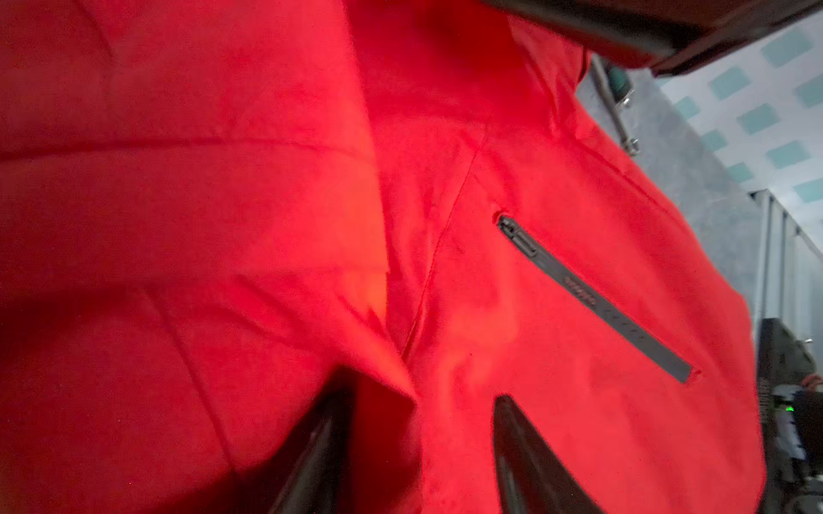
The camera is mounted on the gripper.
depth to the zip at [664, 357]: 19.5 cm
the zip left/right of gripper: right
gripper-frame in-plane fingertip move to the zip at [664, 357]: right 17.0 cm; down 6.2 cm
